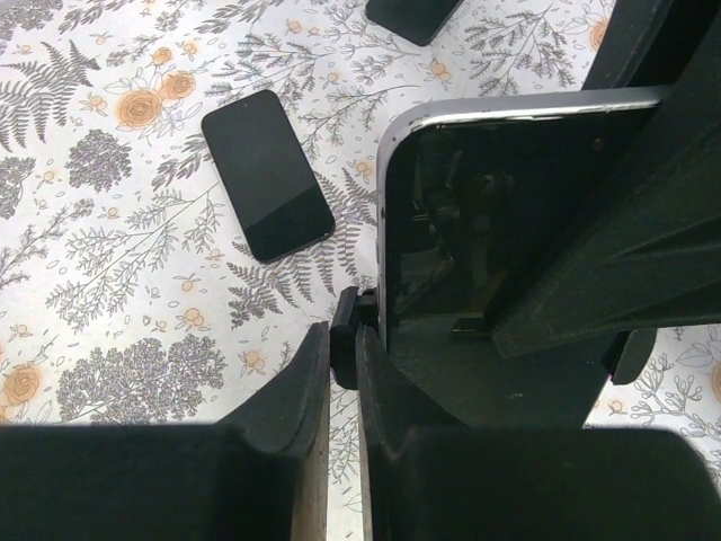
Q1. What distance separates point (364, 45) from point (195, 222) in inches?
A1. about 8.7 inches

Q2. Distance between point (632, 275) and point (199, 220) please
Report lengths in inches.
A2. about 13.9 inches

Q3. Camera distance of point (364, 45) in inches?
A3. about 17.4 inches

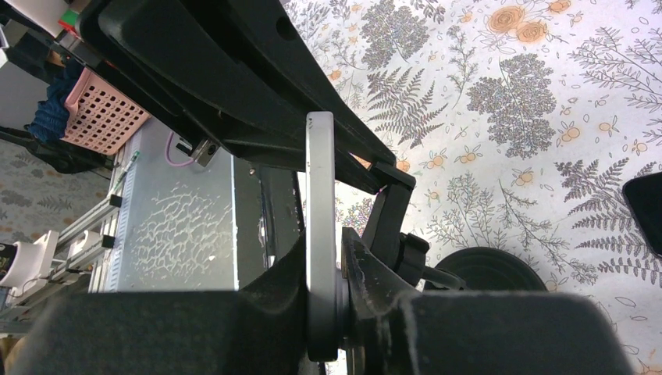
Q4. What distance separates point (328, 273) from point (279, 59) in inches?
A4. about 3.5 inches

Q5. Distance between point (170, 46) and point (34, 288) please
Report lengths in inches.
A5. about 40.9 inches

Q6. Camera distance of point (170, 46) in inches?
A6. about 4.1 inches

